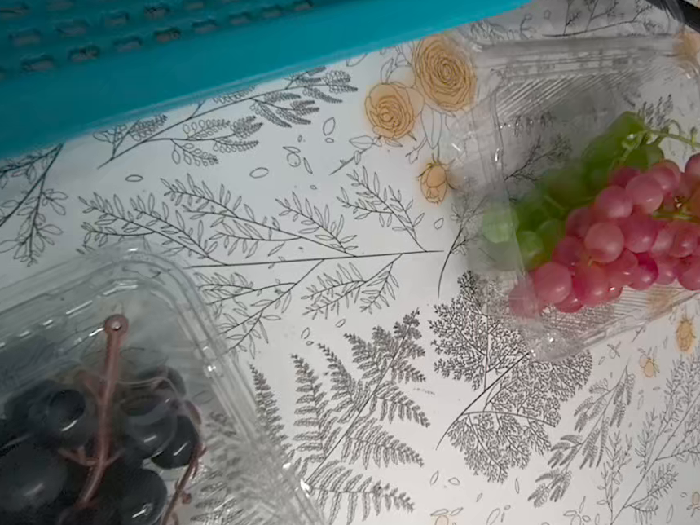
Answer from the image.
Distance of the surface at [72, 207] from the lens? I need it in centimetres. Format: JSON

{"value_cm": 22.3}

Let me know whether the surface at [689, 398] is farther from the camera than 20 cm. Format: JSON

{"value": true}

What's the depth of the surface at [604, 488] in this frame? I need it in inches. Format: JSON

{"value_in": 12.3}

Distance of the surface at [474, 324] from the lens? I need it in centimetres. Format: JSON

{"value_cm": 28.6}

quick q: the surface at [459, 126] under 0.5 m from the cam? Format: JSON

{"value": true}

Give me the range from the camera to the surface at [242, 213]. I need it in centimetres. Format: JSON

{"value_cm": 24.5}

